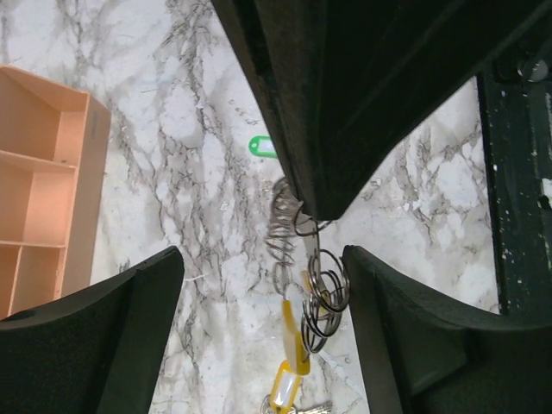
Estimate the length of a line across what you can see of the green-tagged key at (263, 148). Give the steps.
Actual size ~ 2.4 cm
Edge pixels: (263, 135), (263, 157)
Apparent size = 157 - 135 = 22 px
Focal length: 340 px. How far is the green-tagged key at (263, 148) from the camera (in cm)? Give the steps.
Depth = focal length * actual size / apparent size = 340 * 2.4 / 22 = 37.1 cm
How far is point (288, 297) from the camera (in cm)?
33.9
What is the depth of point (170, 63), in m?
0.399
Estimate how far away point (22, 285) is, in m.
0.303
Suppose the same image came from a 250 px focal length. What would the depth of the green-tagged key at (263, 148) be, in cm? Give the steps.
Depth = focal length * actual size / apparent size = 250 * 2.4 / 22 = 27.3 cm
